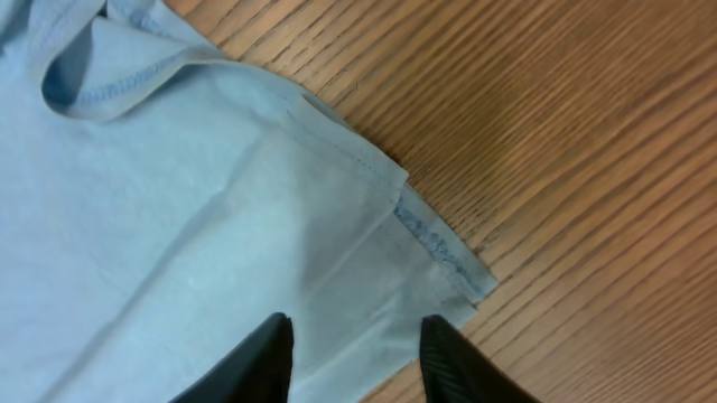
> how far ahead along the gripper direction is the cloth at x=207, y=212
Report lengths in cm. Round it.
around 8 centimetres
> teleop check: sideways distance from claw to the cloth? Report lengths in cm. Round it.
left by 7 centimetres
